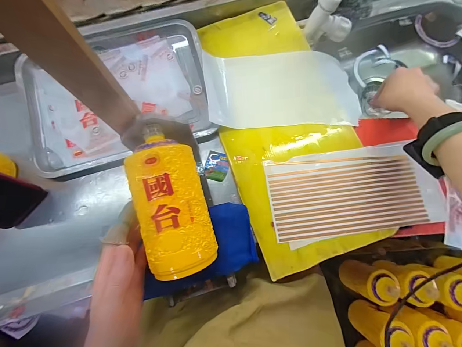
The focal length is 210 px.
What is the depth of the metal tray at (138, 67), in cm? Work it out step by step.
Opposite edges: (30, 123), (203, 76)
True size: about 33.6 cm
Size in the image = sqrt((203 - 30)^2 + (123 - 76)^2) = 179 px
Depth = focal length * true size / size in the image = 210 * 33.6 / 179 = 39.4 cm
